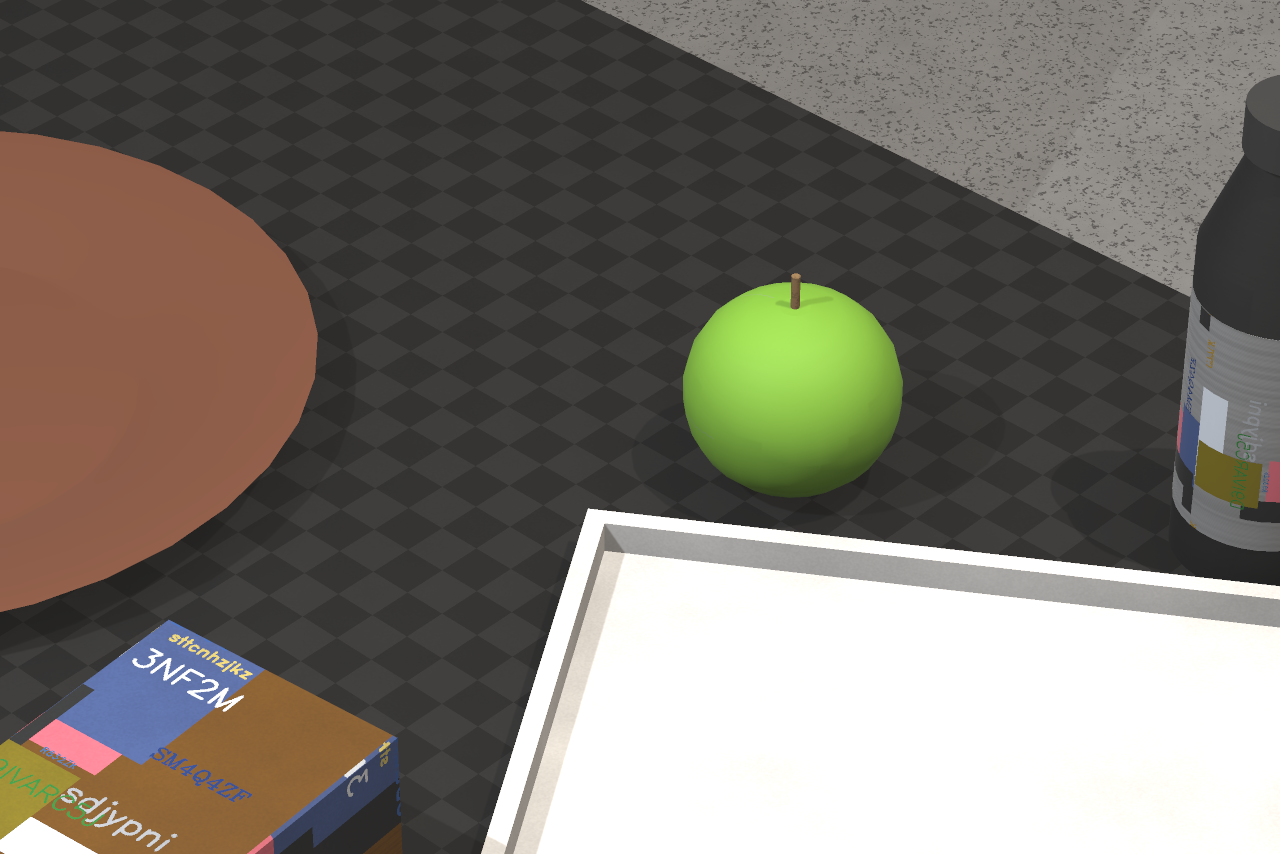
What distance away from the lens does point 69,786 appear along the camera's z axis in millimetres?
981

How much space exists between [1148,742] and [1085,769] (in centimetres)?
2.0

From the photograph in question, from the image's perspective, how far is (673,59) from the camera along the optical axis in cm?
136.8

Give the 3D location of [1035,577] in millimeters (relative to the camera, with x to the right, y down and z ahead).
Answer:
(105, 40, 1138)

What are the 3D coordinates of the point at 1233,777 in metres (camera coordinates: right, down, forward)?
(0.151, 0.089, 1.085)

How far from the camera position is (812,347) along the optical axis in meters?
1.150

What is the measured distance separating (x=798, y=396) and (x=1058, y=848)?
0.503ft

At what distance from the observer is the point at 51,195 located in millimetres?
1281

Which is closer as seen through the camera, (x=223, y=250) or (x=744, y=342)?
(x=744, y=342)

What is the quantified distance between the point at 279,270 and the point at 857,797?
0.878 ft

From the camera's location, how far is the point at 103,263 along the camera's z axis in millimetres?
1260

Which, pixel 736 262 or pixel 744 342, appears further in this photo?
pixel 736 262

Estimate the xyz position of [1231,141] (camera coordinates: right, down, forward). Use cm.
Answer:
(42.0, -20.3, 303.0)

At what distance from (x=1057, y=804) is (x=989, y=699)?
0.142 ft

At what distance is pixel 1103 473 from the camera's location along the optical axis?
1.192 m

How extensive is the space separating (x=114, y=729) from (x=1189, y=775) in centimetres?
27.7

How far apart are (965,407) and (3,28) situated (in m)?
0.363

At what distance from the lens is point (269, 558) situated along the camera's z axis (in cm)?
116.1

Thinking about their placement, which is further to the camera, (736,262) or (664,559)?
(736,262)

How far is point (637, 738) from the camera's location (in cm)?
109.6

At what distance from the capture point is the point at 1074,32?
314.8 centimetres
